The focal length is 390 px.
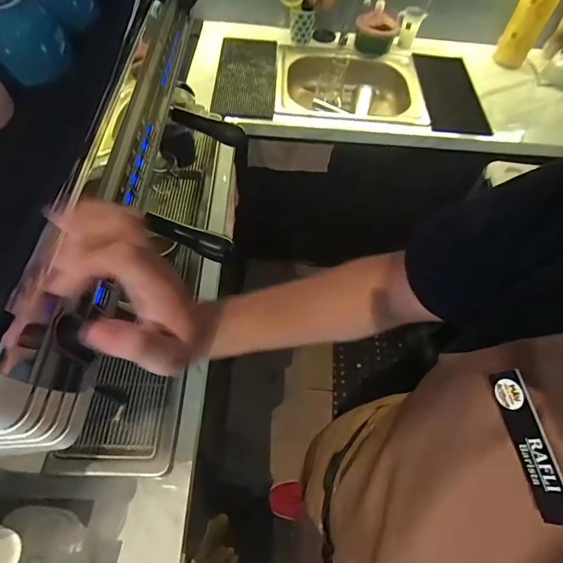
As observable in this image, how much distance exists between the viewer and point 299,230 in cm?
144.3

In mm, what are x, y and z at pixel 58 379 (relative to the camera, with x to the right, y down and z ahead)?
(-173, 76, 298)

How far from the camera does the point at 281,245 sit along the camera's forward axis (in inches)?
59.23

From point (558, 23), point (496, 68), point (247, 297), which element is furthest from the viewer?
point (496, 68)

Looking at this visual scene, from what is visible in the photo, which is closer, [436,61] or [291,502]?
[291,502]

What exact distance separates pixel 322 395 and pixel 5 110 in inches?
53.67

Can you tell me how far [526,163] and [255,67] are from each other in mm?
903

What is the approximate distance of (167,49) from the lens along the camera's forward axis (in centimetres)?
56.5

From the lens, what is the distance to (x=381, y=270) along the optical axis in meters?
0.434

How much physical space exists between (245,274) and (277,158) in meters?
0.539

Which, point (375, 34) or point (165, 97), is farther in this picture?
point (375, 34)

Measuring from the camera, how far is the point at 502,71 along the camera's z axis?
4.310 feet

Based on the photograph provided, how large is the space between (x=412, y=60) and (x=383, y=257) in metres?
1.274

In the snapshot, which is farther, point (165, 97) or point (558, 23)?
point (558, 23)

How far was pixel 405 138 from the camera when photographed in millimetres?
1193

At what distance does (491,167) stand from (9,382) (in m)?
1.242

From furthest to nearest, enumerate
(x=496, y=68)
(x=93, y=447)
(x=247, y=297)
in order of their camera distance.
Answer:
(x=496, y=68) > (x=93, y=447) > (x=247, y=297)

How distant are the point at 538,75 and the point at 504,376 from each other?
140.8cm

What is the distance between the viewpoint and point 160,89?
537mm

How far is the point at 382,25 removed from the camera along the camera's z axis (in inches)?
50.89

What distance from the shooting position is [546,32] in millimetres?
1207

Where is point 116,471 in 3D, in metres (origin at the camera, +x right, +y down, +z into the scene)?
(-0.219, 0.253, 0.512)

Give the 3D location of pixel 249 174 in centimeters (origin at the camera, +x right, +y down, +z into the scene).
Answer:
(-10.7, -36.0, 129.7)
